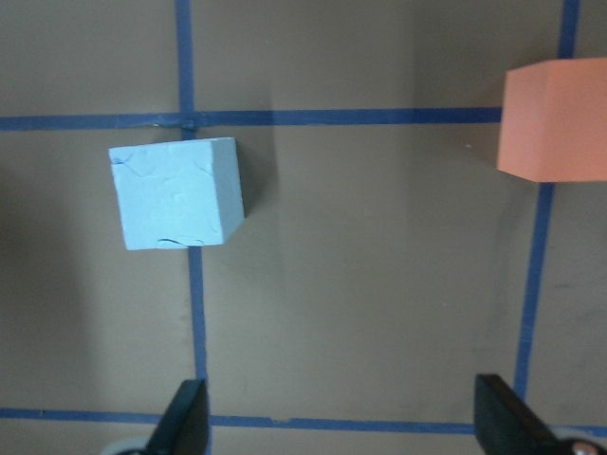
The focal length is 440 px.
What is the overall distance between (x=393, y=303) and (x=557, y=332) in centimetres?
12.1

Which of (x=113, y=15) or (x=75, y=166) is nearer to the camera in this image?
(x=113, y=15)

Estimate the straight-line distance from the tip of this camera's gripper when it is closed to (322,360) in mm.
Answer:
185

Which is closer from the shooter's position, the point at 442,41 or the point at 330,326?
the point at 442,41

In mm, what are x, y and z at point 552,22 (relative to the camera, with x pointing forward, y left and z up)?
(273, -154, 128)

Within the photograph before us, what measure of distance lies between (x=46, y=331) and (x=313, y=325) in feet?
0.70

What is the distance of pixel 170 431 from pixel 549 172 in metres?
0.22

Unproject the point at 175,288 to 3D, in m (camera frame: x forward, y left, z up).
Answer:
(0.334, 0.098, -0.046)

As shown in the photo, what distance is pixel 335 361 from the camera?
0.34m

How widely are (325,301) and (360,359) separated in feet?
0.18

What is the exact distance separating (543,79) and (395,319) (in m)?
0.18

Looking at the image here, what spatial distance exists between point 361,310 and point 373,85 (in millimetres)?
159

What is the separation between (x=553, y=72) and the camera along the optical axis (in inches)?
8.77

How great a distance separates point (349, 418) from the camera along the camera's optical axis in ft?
1.15

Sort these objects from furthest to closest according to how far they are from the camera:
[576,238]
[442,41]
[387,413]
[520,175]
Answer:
[387,413]
[576,238]
[442,41]
[520,175]

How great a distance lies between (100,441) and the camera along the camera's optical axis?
0.37 meters

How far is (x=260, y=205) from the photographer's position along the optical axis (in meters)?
0.31

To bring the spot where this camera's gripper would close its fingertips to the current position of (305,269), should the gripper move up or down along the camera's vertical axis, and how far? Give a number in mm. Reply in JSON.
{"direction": "up", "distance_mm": 27}

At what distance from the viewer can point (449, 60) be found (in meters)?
0.28

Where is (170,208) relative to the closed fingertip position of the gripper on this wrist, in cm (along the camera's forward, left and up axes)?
(9.7, 9.1, 6.9)

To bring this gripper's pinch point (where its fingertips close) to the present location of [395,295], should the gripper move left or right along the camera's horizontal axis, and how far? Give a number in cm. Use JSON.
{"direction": "right", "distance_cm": 5.4}

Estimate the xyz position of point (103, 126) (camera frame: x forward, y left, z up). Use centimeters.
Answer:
(30.9, 14.1, 7.1)

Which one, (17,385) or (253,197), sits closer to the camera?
(253,197)

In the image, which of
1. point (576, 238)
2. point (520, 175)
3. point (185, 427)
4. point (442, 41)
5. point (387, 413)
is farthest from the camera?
point (387, 413)

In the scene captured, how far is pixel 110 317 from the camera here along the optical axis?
1.126 feet

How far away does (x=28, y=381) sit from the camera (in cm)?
36.2

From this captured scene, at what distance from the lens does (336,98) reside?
29.3cm
